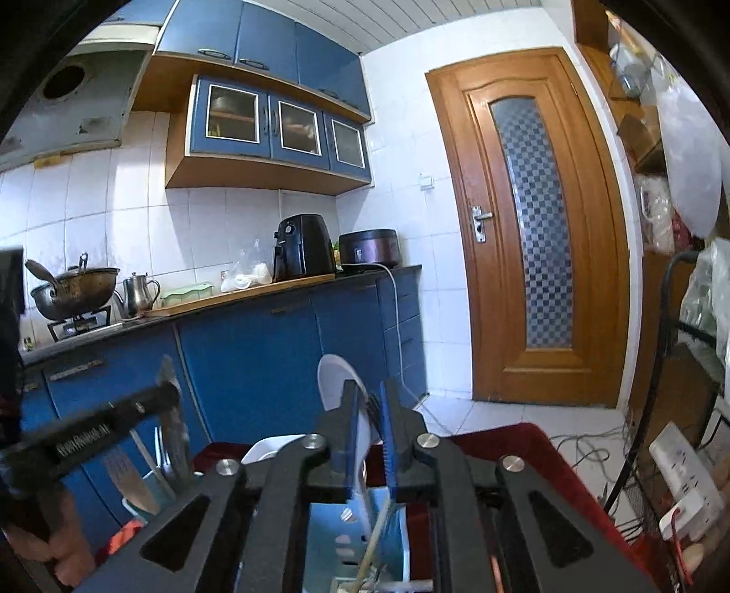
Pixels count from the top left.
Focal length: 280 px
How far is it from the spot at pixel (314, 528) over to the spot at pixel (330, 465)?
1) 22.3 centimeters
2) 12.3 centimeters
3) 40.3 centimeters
2
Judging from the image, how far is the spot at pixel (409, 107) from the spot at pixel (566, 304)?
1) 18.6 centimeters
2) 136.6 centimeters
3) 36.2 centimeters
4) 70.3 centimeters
2
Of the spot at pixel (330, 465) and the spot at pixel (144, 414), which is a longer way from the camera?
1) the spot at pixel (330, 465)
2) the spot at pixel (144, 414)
2
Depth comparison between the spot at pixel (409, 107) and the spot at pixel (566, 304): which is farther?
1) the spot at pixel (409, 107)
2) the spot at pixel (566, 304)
1
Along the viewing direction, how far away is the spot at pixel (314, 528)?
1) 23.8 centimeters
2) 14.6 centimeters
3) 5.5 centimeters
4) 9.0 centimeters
2
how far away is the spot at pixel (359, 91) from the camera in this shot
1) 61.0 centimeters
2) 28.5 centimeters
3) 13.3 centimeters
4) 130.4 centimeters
4
